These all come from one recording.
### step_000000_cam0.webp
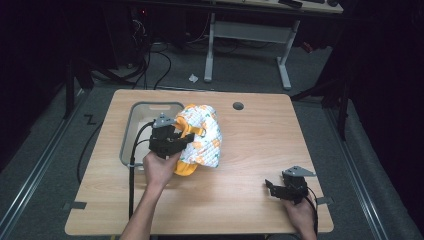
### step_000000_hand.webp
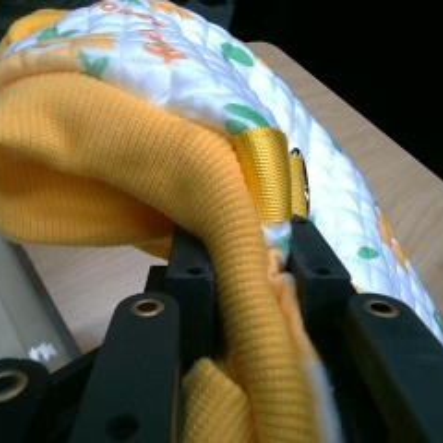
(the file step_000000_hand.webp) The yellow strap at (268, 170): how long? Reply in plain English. 0.021 m or so.
